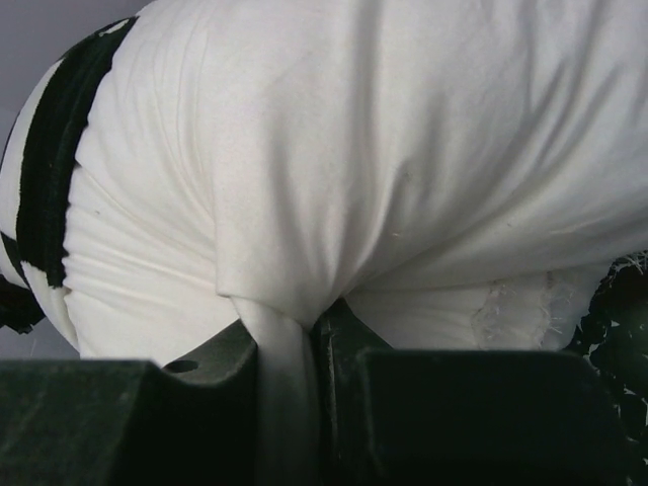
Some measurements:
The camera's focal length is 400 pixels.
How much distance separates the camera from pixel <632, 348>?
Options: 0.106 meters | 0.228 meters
0.228 meters
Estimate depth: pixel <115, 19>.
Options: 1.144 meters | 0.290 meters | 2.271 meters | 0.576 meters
0.576 meters
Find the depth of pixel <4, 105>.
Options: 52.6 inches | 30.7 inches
30.7 inches
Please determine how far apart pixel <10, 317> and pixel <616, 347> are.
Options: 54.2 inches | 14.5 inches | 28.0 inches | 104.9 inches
28.0 inches
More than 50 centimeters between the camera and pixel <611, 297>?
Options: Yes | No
No
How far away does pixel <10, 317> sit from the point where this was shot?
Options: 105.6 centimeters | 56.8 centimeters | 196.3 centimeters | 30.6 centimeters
56.8 centimeters
